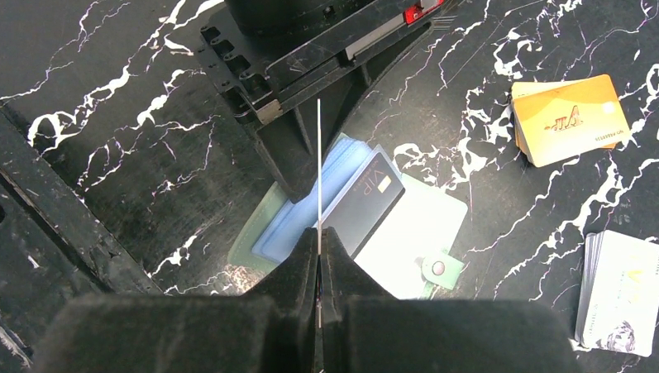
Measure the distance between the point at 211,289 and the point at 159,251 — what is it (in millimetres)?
48

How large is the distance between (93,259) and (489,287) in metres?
0.301

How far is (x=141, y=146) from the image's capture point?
267 millimetres

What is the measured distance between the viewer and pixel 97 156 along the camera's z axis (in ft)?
0.864

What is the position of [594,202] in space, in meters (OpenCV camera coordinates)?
(0.215, 0.013, 0.291)

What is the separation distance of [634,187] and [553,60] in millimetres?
123

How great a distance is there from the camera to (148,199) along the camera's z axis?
264 mm

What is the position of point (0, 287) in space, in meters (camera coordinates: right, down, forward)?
(-0.237, 0.073, 0.251)

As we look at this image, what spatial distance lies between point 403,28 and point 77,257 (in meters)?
0.271

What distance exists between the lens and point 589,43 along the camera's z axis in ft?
0.994

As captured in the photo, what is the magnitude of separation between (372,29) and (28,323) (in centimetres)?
30.3

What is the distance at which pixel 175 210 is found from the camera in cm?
26.4

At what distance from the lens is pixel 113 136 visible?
0.266 m

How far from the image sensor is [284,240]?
0.705ft

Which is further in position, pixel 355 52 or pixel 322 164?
pixel 322 164

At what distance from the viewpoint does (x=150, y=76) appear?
272 mm

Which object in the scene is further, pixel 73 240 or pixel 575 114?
pixel 575 114

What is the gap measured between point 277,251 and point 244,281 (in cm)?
6.7

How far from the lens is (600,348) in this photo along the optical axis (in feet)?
0.902

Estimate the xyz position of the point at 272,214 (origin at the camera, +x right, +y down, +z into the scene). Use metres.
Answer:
(-0.034, 0.017, 0.215)

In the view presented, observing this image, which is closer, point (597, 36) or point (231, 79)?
point (231, 79)

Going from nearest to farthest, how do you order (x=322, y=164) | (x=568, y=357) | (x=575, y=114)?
(x=568, y=357)
(x=322, y=164)
(x=575, y=114)

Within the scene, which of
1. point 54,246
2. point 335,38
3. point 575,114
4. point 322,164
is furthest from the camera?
point 575,114
